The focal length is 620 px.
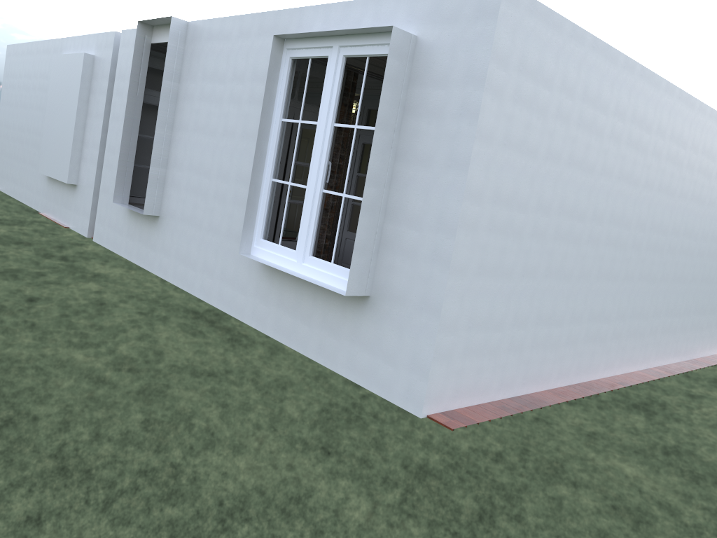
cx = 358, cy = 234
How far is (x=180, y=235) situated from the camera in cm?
707

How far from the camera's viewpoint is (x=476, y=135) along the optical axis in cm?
417

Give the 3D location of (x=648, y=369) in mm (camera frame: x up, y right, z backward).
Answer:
(-1527, 3272, -7007)

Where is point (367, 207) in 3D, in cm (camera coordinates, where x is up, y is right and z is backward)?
(20, 6, -459)

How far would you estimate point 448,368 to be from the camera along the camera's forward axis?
14.6 feet

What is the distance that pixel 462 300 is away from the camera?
174 inches

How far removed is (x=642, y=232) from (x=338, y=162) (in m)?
3.35

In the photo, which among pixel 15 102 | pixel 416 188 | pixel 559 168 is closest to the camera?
pixel 416 188

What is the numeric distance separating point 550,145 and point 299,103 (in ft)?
9.72

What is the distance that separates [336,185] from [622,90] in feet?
10.6

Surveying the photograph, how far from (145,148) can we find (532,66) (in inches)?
257

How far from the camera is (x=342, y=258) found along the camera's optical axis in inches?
368

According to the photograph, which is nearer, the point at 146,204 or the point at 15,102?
the point at 146,204

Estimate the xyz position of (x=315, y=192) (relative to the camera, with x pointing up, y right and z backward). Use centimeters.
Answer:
(34, -36, -516)

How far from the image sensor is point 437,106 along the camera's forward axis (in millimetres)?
4414

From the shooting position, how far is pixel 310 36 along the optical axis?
530 centimetres

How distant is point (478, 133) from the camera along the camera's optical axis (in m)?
4.18

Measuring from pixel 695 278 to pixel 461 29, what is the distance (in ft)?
16.7

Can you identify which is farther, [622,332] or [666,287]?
[666,287]

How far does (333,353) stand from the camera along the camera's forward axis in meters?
5.05

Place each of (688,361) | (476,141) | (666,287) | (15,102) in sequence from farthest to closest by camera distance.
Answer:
(15,102)
(688,361)
(666,287)
(476,141)

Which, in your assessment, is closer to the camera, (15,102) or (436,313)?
(436,313)

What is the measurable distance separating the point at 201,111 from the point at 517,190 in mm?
3858
